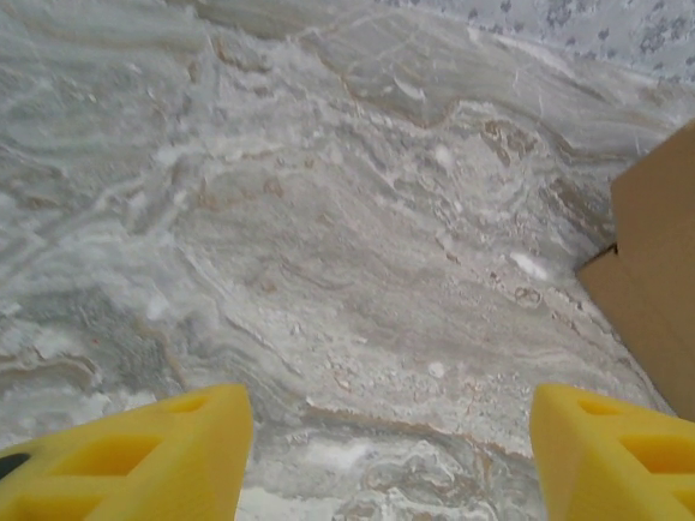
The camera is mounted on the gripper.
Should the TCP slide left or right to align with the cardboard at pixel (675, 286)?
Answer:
right
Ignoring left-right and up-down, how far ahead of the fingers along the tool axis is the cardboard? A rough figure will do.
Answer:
about 181 millimeters
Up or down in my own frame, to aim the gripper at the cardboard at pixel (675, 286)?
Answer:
down
